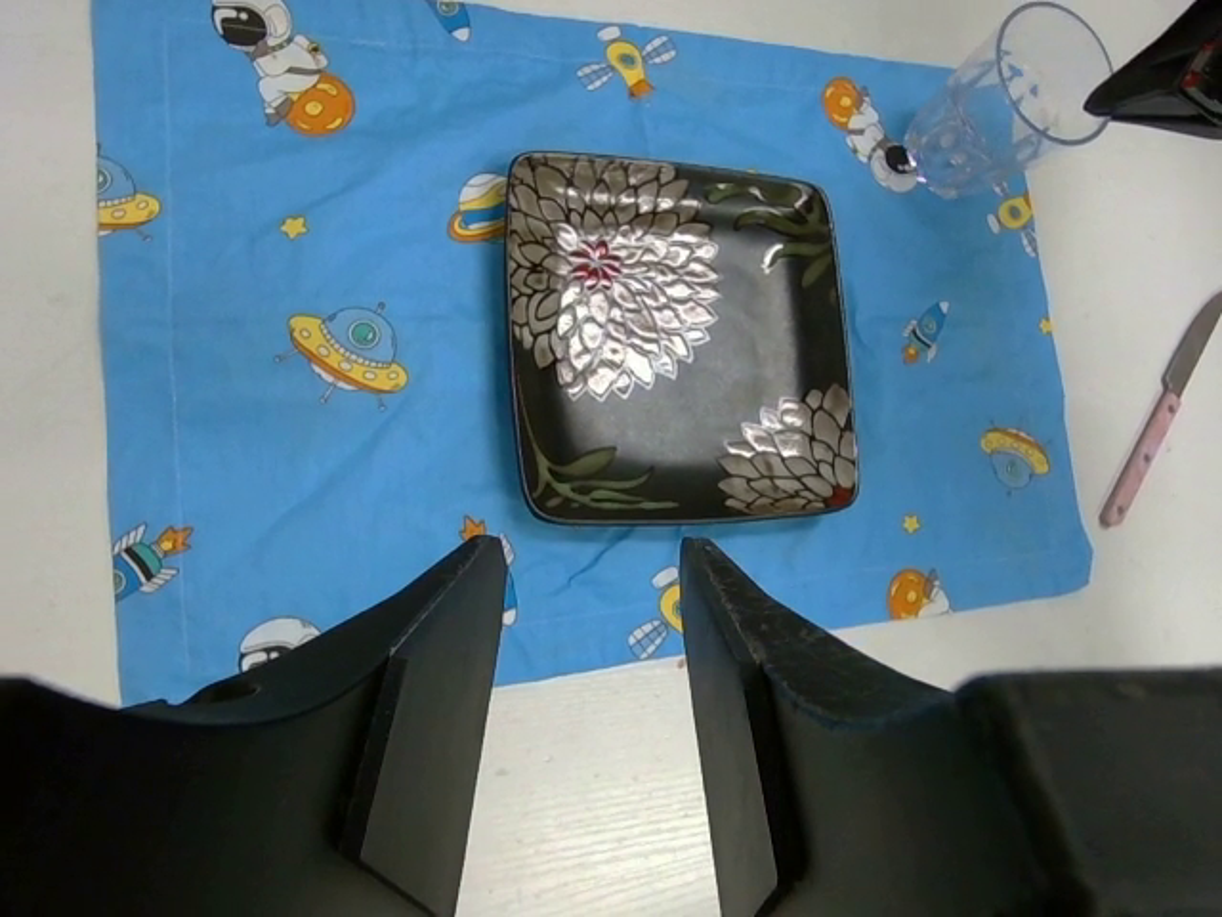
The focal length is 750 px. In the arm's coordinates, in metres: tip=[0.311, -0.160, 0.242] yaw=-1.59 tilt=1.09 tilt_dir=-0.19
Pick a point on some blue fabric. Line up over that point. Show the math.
Blue fabric: pixel (249, 228)
Where the gripper would land: (462, 581)
Gap right in the picture: about -0.106 m
Gap up in the picture: about 0.165 m
Picture right, in the arm's axes = (cos(yaw), sin(yaw)) = (cos(-1.59), sin(-1.59)) = (-0.019, -1.000)
Picture up, in the arm's axes = (-sin(yaw), cos(yaw)) = (1.000, -0.019)
Move = gap right * picture right + gap up * picture up = -0.106 * (-0.019, -1.000) + 0.165 * (1.000, -0.019) = (0.167, 0.103) m
Goal = tip + move = (0.311, -0.160) + (0.167, 0.103) = (0.478, -0.057) m
Length of the move = sqrt(0.167^2 + 0.103^2) = 0.196 m
Lined up before the move (within 0.02 m)? 0.196 >= 0.02, so no
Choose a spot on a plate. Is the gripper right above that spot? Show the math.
Plate: pixel (680, 348)
Where the gripper would land: (462, 581)
Gap right in the picture: about 0.112 m
Gap up in the picture: about 0.125 m
Picture right, in the arm's axes = (cos(yaw), sin(yaw)) = (cos(-1.59), sin(-1.59)) = (-0.019, -1.000)
Picture up, in the arm's axes = (-sin(yaw), cos(yaw)) = (1.000, -0.019)
Move = gap right * picture right + gap up * picture up = 0.112 * (-0.019, -1.000) + 0.125 * (1.000, -0.019) = (0.123, -0.114) m
Goal = tip + move = (0.311, -0.160) + (0.123, -0.114) = (0.434, -0.274) m
Length of the move = sqrt(0.123^2 + (-0.114)^2) = 0.168 m
Lined up (within 0.02 m)? 0.168 >= 0.02, so no
